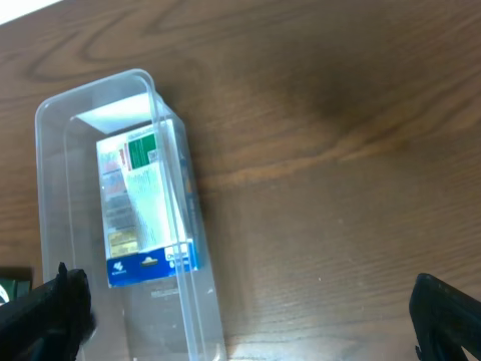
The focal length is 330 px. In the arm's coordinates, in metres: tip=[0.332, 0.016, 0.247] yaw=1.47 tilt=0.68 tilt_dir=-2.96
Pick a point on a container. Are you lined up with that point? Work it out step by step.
Container: at (157, 314)
Spot straight below the gripper: (305, 264)
Offset right in the image: about -0.164 m
Offset up in the image: about -0.056 m
Image right, in the arm's axes = (cos(yaw), sin(yaw)) = (cos(1.47), sin(1.47)) = (0.101, 0.995)
Image up, in the arm's axes = (-sin(yaw), cos(yaw)) = (-0.995, 0.101)
Move = offset right * image right + offset up * image up = -0.164 * (0.101, 0.995) + (-0.056) * (-0.995, 0.101) = (0.039, -0.169) m
Goal = tip + move = (0.332, 0.016) + (0.039, -0.169) = (0.371, -0.153) m
Distance to move = sqrt(0.039^2 + (-0.169)^2) = 0.173 m
Lined up (within 0.02 m)? 0.173 >= 0.02, so no
